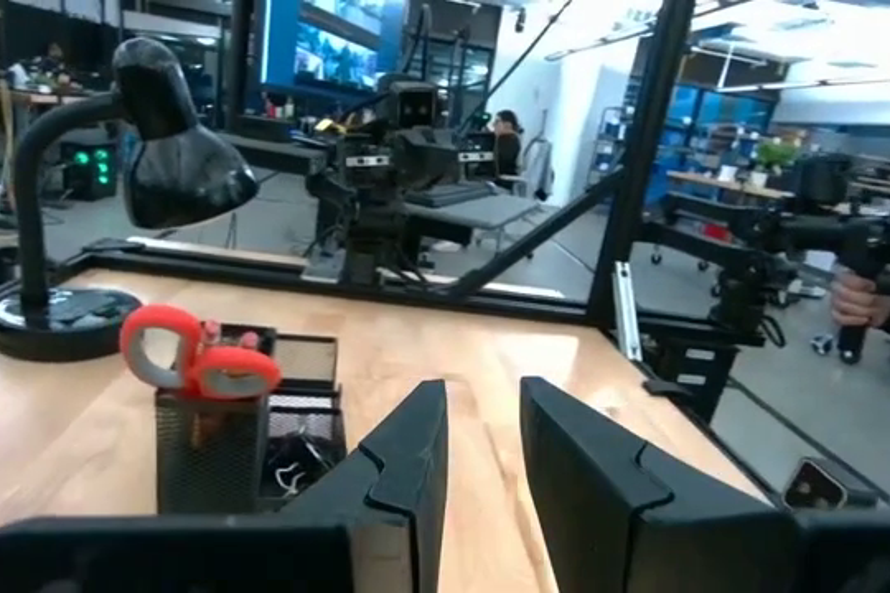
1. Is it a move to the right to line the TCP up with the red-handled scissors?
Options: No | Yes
No
